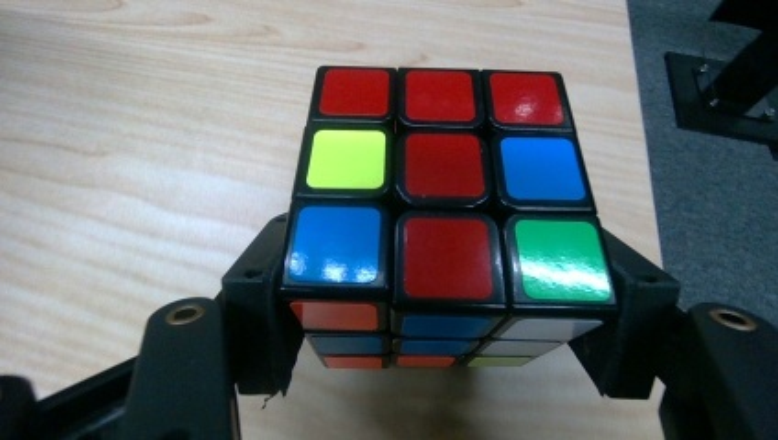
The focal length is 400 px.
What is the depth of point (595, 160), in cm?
17.4
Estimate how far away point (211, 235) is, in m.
0.15
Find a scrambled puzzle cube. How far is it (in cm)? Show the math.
Pixel: (446, 270)
Opposite edges: (290, 217), (595, 217)
Apparent size = 595 − 290 = 305 px
True size ≈ 5.3 cm
Depth = focal length × true size / apparent size = 400 × 5.3 / 305 = 7.0 cm
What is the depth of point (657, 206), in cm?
93.6
